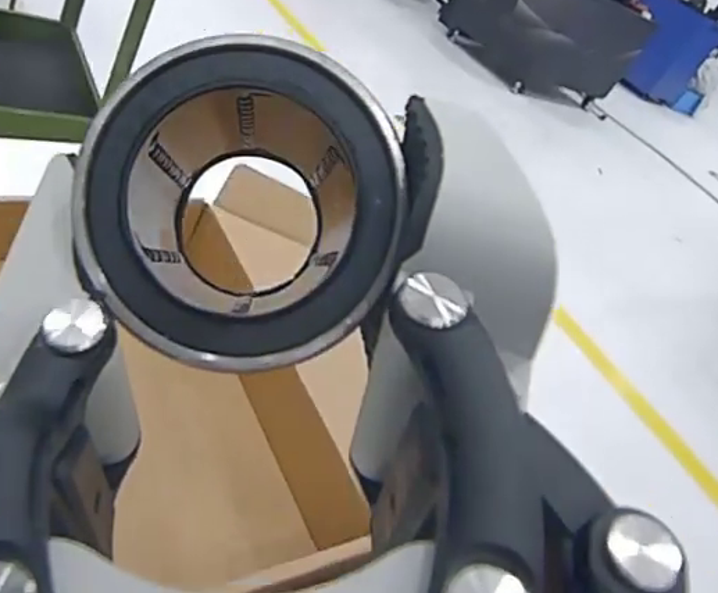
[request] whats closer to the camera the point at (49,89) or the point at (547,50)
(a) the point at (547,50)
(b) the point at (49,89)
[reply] b
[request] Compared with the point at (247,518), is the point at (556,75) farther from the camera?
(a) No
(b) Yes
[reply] b
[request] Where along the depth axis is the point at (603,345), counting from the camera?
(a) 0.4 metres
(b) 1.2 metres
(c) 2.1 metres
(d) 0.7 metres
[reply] c
